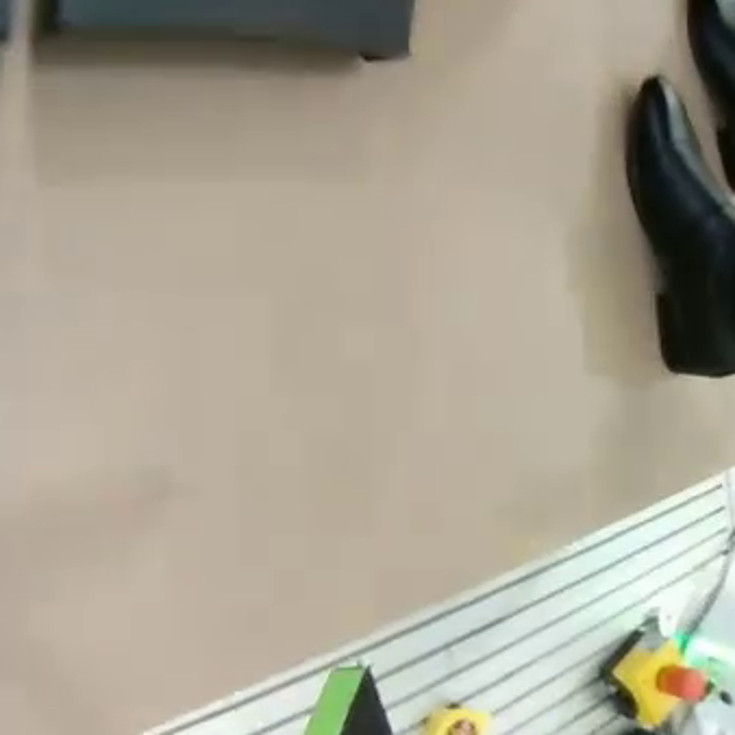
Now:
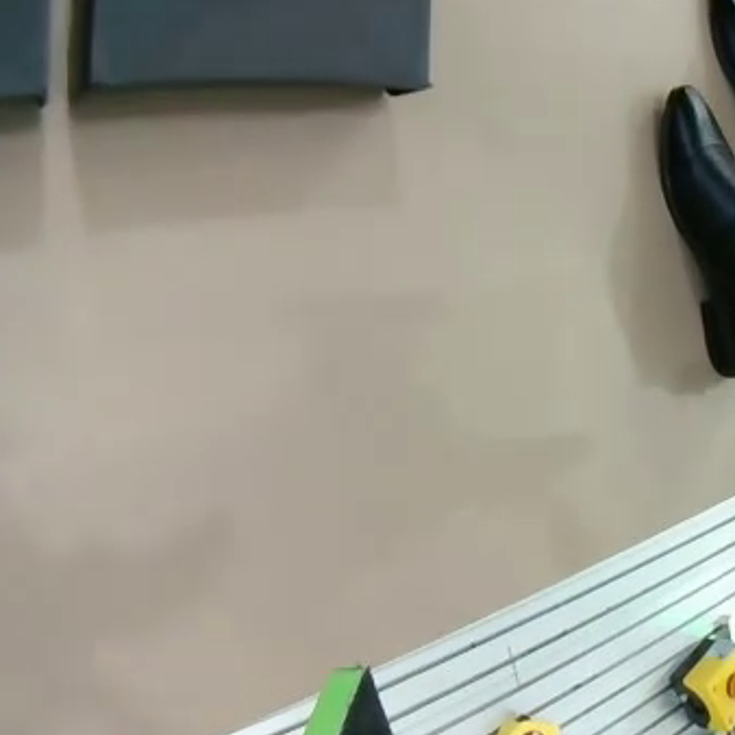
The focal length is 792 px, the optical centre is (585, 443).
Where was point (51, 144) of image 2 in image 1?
[7, 85]
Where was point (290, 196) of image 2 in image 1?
[256, 160]
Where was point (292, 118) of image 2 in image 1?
[264, 77]
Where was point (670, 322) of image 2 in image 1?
[627, 314]
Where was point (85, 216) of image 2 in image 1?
[42, 167]
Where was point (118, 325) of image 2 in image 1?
[69, 286]
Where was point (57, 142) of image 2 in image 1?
[14, 83]
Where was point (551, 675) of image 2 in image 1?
[483, 662]
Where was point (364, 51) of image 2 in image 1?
[348, 13]
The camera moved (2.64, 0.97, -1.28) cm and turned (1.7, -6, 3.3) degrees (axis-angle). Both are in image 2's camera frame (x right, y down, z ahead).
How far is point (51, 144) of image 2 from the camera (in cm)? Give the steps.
In image 1: (7, 85)
Lens distortion: too large to triangulate
Depth by eye ≈ 35.5 cm
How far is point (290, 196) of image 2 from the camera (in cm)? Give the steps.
In image 1: (256, 160)
Lens distortion: too large to triangulate
Depth by eye ≈ 45.8 cm
